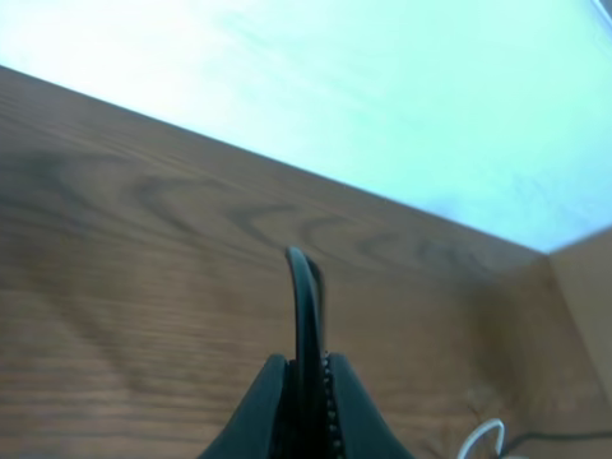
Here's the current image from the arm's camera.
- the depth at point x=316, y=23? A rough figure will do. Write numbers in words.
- Three hundred eighty-five millimetres.
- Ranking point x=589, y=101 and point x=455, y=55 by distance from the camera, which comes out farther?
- Point x=589, y=101.
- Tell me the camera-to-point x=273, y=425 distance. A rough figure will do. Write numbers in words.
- Sixty-four millimetres.
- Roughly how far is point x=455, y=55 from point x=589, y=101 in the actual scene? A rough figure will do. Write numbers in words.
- Two hundred forty-three millimetres.
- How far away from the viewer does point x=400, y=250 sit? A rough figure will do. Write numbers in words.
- Six hundred forty-three millimetres.
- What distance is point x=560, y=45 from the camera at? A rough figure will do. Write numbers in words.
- Four hundred fifty-three millimetres.
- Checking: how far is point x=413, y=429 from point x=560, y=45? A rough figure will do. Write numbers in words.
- Four hundred sixty-seven millimetres.
